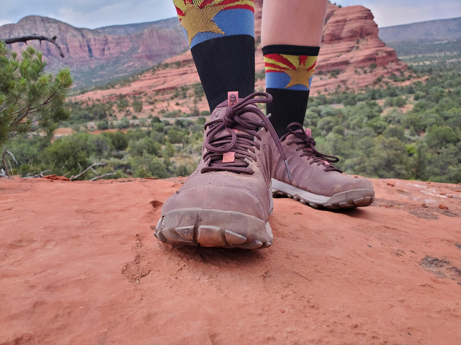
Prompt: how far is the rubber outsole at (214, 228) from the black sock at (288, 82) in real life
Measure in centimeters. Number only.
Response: 37.6

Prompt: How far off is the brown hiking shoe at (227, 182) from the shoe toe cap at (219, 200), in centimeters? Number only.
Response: 3.1

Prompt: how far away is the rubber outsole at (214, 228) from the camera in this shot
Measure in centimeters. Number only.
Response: 33.3

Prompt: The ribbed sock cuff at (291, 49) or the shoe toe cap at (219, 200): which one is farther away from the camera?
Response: ribbed sock cuff

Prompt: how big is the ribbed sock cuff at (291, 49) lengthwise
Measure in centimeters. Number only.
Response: 8.8

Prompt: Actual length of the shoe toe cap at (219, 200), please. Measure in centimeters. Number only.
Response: 8.7

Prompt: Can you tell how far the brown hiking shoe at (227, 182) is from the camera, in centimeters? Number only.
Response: 37.5

